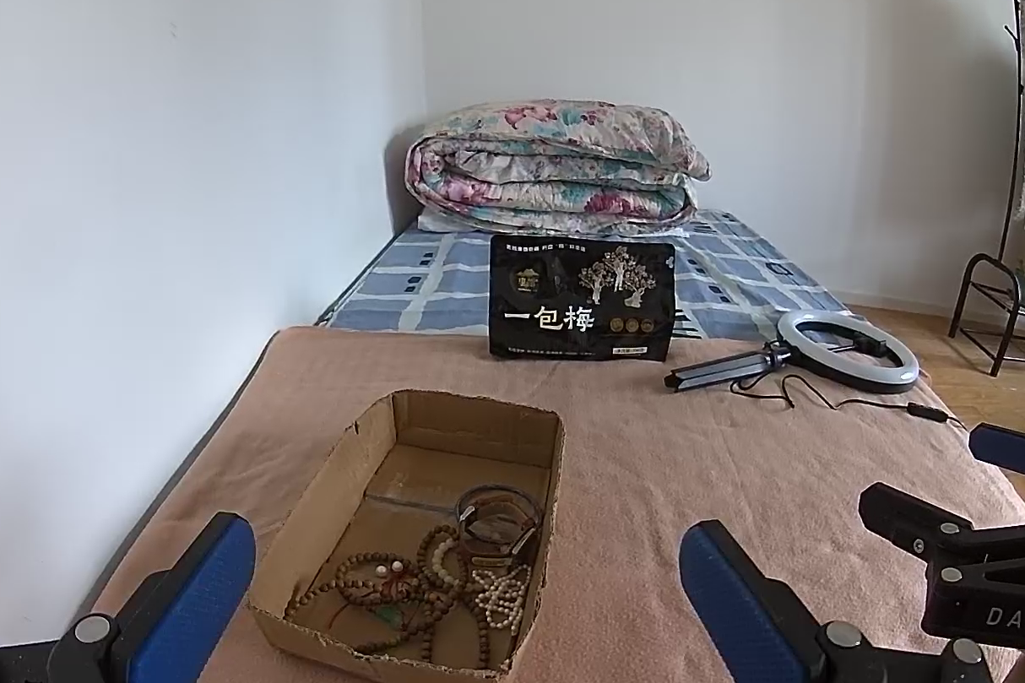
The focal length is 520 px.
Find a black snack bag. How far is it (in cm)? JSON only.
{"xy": [561, 295], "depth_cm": 62.7}
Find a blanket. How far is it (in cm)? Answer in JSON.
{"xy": [542, 165], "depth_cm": 116.8}
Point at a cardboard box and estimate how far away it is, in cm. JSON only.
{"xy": [397, 474], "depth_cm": 46.5}
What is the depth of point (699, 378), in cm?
57.9
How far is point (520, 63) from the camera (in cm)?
144.1
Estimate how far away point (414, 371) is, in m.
0.637
